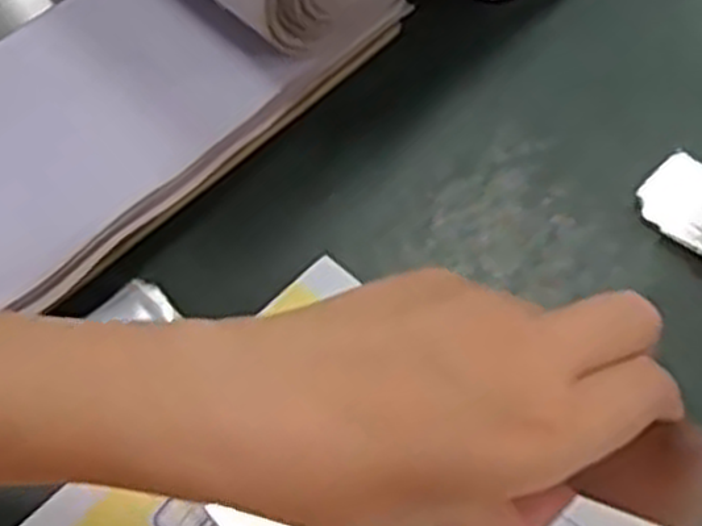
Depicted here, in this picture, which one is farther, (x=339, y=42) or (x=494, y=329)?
(x=339, y=42)

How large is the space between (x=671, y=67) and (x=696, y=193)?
0.074 m

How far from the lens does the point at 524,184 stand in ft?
1.680

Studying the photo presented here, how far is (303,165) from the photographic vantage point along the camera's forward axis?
522 millimetres

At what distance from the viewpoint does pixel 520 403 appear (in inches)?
10.64

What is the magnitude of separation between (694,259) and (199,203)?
0.244 metres

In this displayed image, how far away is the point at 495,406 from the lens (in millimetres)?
269

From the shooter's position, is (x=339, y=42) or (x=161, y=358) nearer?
(x=161, y=358)

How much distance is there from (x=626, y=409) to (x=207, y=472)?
0.375ft

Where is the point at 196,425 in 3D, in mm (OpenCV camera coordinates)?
(-41, 43, 265)

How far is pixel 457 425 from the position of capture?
26.7cm

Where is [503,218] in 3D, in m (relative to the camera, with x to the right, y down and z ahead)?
(0.073, -0.022, 0.505)

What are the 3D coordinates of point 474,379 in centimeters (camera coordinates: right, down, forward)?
(3.2, 3.0, 27.0)

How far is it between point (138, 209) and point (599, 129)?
0.776 feet

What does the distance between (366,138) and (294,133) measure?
1.58 inches

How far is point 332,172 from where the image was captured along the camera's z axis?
51.6 cm

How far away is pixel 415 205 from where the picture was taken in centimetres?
50.4

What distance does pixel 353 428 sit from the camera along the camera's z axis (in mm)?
265

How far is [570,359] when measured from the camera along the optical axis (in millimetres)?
279

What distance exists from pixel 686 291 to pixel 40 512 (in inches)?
12.49
